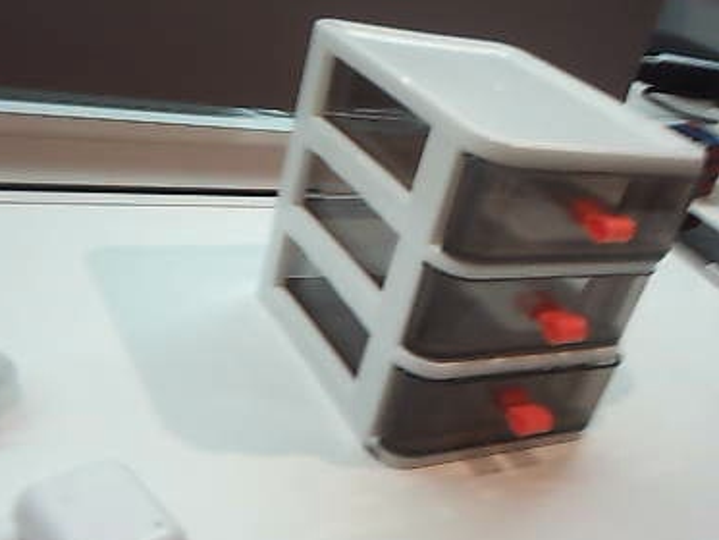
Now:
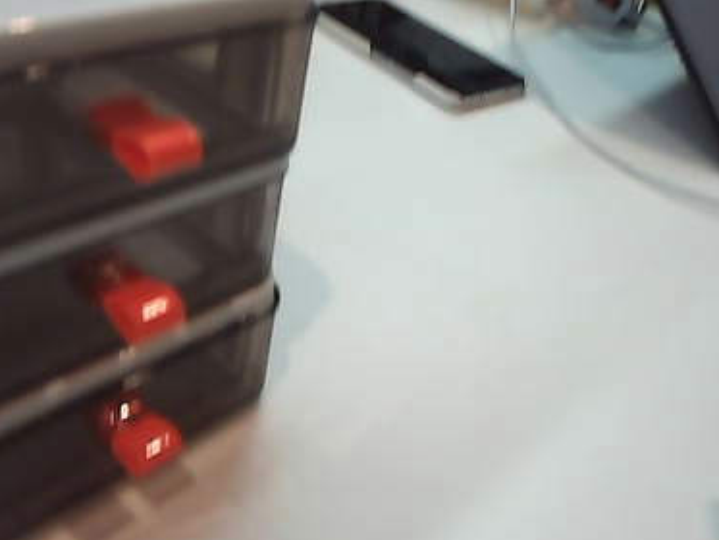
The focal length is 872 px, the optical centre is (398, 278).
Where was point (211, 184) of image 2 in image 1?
[614, 263]
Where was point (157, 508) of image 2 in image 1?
[516, 468]
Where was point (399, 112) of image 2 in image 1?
[691, 287]
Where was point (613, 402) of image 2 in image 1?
out of view
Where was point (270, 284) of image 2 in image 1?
[616, 348]
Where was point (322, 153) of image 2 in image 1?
hidden
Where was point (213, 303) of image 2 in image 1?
[585, 344]
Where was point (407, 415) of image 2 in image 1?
[686, 475]
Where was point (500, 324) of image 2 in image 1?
out of view
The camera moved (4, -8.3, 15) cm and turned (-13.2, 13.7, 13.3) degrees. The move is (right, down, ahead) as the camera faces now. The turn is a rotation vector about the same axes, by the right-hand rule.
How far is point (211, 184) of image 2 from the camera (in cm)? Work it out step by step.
Same point in image 1: (614, 263)
Lens distortion: small
With the camera's turn undone = (614, 263) rotated by (13.2, -13.7, -13.3) degrees = (373, 36)
Disparity in x = 373 - 211 = 162 px
Pixels from centre = 373 - 398 = -25 px
Depth = (focal length * move right - pixels from centre * move ahead) / disparity = (872 * 4 - (-25) * 15) / 162 = (3488 - (-375)) / 162 = 3863 / 162 = 23.8 cm
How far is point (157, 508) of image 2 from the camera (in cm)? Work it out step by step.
Same point in image 1: (516, 468)
Lens distortion: small
With the camera's turn undone = (516, 468) rotated by (13.2, -13.7, -13.3) degrees = (324, 257)
Disparity in y = 257 - 508 = -251 px
Pixels from centre = 257 - 278 = -21 px
Depth = (focal length * move down - pixels from centre * move ahead) / disparity = (872 * (-8.3) - (-21) * 15) / (-251) = (-7237.6 - (-315)) / (-251) = -6922.6 / (-251) = 27.6 cm
